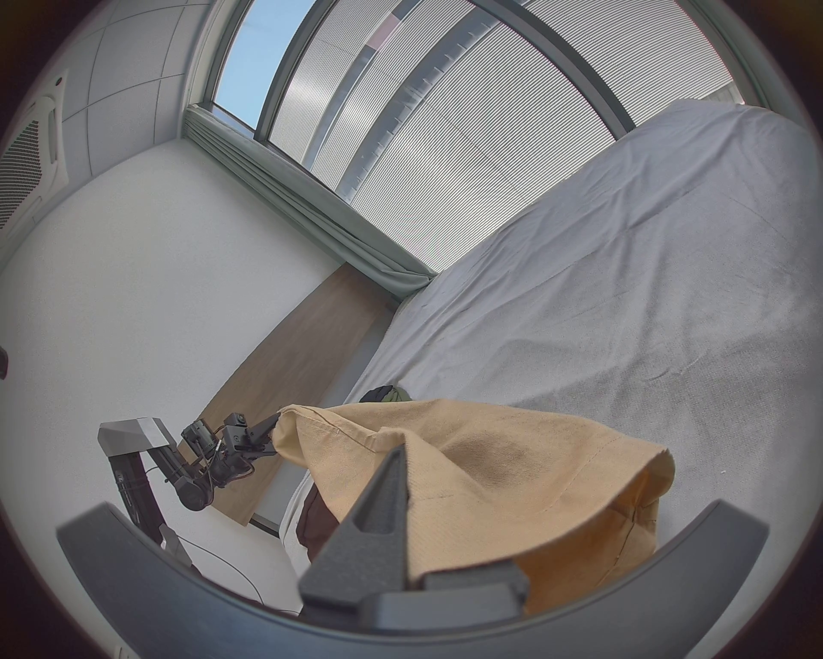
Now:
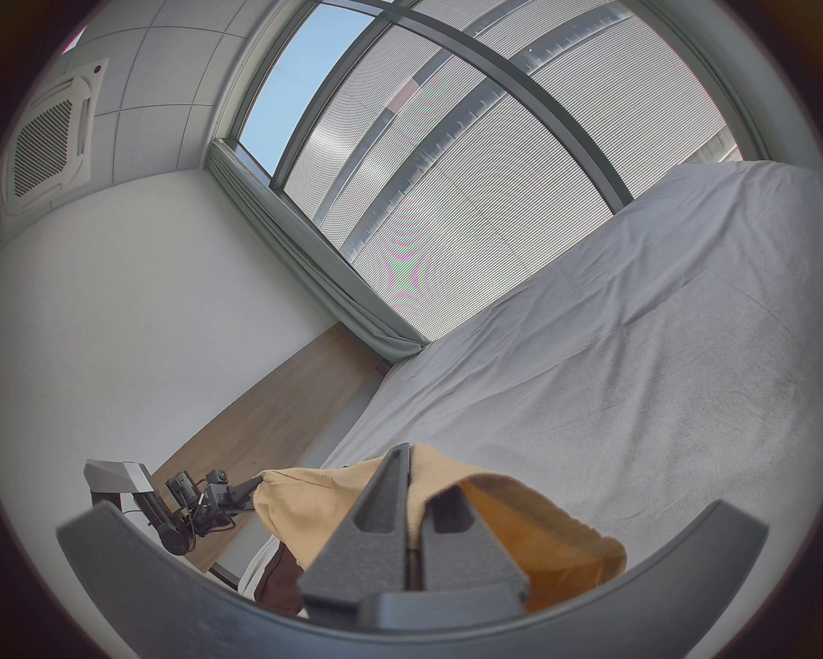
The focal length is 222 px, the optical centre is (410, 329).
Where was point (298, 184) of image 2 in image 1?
[282, 133]
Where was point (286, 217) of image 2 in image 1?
[277, 166]
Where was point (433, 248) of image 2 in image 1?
[433, 178]
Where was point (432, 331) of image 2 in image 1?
[438, 263]
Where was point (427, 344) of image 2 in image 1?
[435, 275]
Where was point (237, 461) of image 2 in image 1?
[264, 408]
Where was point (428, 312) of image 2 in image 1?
[433, 244]
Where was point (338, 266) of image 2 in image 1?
[338, 206]
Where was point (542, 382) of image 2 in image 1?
[556, 282]
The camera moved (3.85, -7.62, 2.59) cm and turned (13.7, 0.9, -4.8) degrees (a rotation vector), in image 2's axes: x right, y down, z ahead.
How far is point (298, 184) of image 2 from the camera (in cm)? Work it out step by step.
Same point in image 1: (282, 133)
Lens distortion: too large to triangulate
Depth by eye: about 131.6 cm
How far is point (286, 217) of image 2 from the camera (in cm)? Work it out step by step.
Same point in image 1: (277, 166)
Lens distortion: too large to triangulate
Depth by eye: about 123.5 cm
